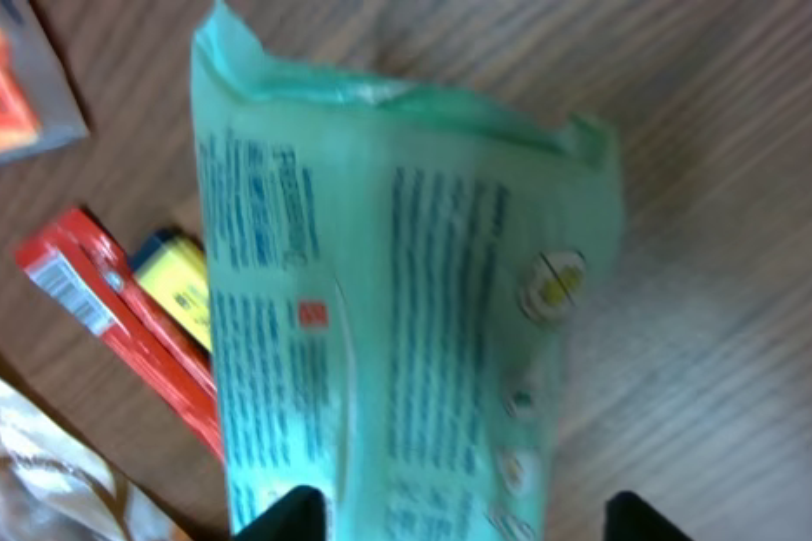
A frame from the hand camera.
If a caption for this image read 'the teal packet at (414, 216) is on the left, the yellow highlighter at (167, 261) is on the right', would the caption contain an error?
Yes.
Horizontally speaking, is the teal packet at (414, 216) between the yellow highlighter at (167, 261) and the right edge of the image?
Yes.
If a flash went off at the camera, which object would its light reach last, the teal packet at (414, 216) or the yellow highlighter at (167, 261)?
The yellow highlighter.
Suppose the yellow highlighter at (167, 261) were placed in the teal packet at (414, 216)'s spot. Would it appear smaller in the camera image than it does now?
No.
